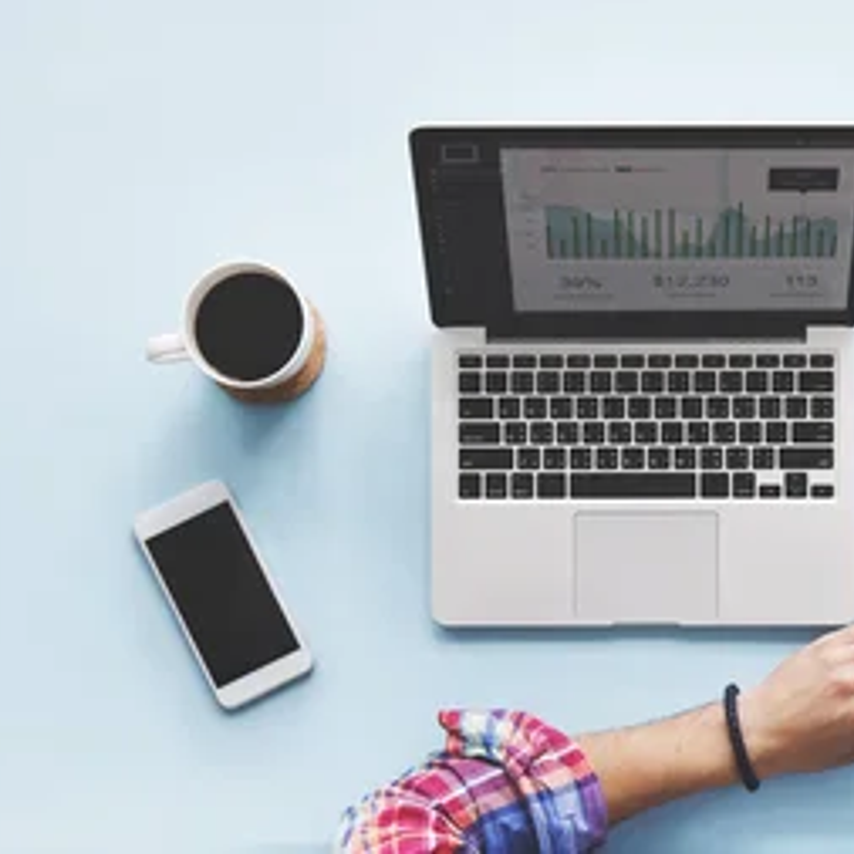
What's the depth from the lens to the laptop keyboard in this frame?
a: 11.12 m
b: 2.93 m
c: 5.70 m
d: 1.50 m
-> d
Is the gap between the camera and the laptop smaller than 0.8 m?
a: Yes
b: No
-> b
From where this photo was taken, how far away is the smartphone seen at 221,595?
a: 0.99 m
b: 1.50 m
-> b
